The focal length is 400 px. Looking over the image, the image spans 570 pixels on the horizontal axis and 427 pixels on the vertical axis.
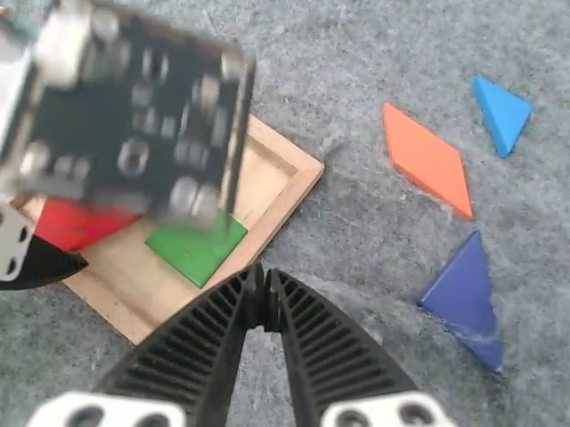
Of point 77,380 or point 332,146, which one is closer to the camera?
point 77,380

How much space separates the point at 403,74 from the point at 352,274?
11.8 cm

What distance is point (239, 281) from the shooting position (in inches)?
4.63

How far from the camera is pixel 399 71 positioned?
23.0 cm

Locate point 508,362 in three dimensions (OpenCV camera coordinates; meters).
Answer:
(0.103, 0.070, 0.184)

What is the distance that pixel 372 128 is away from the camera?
22.0 centimetres

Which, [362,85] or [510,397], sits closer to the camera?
[510,397]

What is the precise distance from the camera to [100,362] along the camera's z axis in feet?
0.609

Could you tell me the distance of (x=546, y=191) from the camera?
209 millimetres

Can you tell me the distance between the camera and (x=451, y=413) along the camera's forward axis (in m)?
0.178

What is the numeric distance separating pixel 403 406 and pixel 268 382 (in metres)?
0.120

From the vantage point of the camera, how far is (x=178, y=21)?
0.788 feet

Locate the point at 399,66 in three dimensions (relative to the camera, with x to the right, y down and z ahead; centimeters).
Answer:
(6.7, -8.1, 23.1)

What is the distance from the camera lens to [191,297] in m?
0.190

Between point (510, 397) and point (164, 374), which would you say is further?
point (510, 397)

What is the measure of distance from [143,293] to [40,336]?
52 mm
